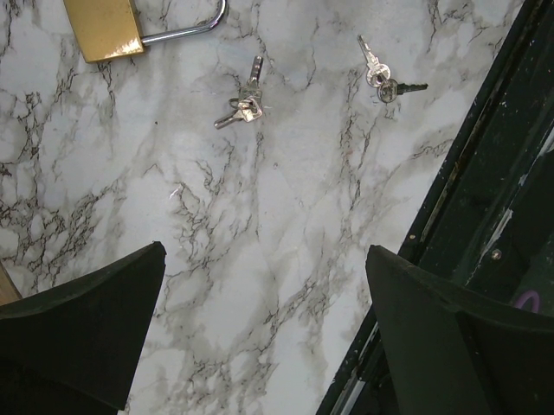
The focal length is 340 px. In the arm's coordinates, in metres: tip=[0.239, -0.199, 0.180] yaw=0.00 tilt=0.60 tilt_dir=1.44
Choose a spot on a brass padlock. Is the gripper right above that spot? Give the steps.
Brass padlock: pixel (106, 28)
Spot straight below the gripper: (256, 181)
Gap right in the image ~ -0.107 m
Gap up in the image ~ 0.121 m
Image right, in the arm's axes = (cos(yaw), sin(yaw)) = (cos(0.00), sin(0.00)) = (1.000, 0.000)
Image up, in the arm's axes = (-sin(yaw), cos(yaw)) = (0.000, 1.000)
Move = gap right * image right + gap up * image up = -0.107 * (1.000, 0.000) + 0.121 * (0.000, 1.000) = (-0.107, 0.121) m
Goal = tip + move = (0.239, -0.199) + (-0.107, 0.121) = (0.132, -0.078) m
Length of the move = sqrt((-0.107)**2 + 0.121**2) = 0.162 m
Lined up (within 0.02 m)? 0.162 >= 0.02, so no
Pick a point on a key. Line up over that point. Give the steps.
Key: pixel (377, 71)
Spot straight below the gripper: (256, 181)
Gap right in the image ~ 0.105 m
Gap up in the image ~ 0.094 m
Image right, in the arm's axes = (cos(yaw), sin(yaw)) = (cos(0.00), sin(0.00)) = (1.000, 0.000)
Image up, in the arm's axes = (-sin(yaw), cos(yaw)) = (0.000, 1.000)
Move = gap right * image right + gap up * image up = 0.105 * (1.000, 0.000) + 0.094 * (0.000, 1.000) = (0.105, 0.094) m
Goal = tip + move = (0.239, -0.199) + (0.105, 0.094) = (0.344, -0.105) m
Length of the move = sqrt(0.105**2 + 0.094**2) = 0.141 m
Lined up before the move (within 0.02 m)? 0.141 >= 0.02, so no
